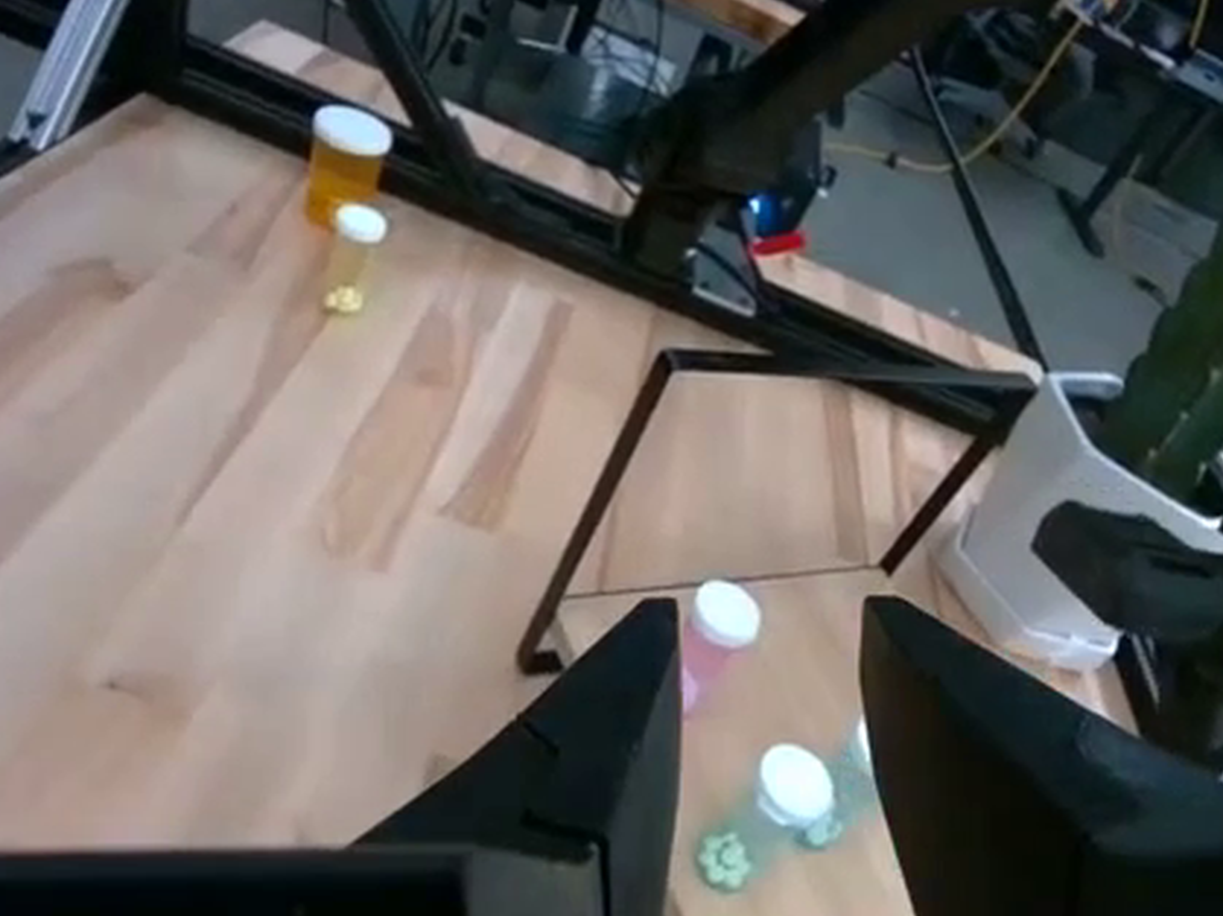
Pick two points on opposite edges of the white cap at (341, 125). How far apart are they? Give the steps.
Physical size ≈ 4.6 cm
Edge pixels: (316, 112), (386, 148)
Size in pixels = √((386 − 316)² + (148 − 112)²) = 79 px
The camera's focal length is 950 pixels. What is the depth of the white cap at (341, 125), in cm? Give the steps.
Depth = focal length × physical size / size in pixels = 950 × 4.6 / 79 = 55.3 cm
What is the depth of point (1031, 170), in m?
4.462
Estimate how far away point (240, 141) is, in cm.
62.8
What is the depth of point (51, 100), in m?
0.539
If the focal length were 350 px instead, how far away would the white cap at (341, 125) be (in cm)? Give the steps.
Depth = focal length × physical size / size in pixels = 350 × 4.6 / 79 = 20.4 cm
